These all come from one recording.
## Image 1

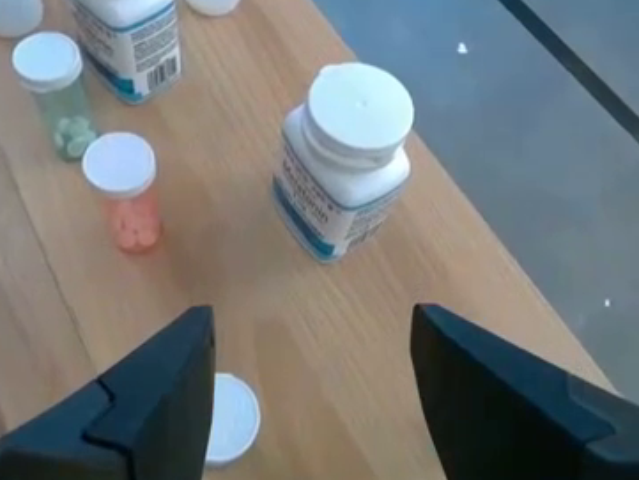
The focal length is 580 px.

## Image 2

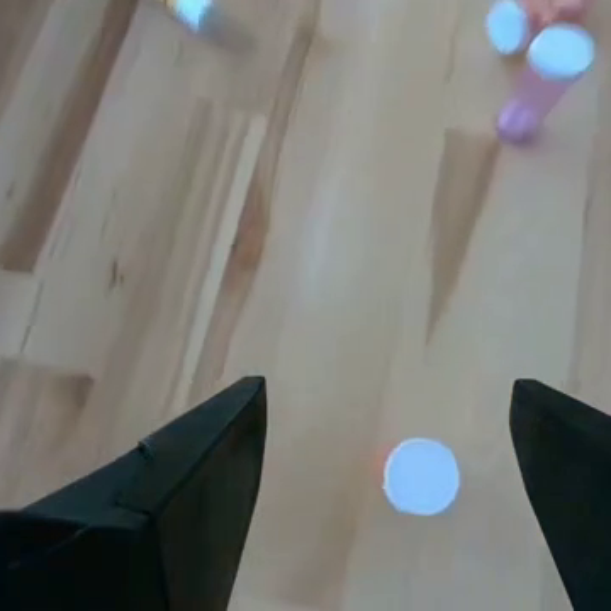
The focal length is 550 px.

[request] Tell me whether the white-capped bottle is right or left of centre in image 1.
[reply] Left.
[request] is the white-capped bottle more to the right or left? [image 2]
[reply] Right.
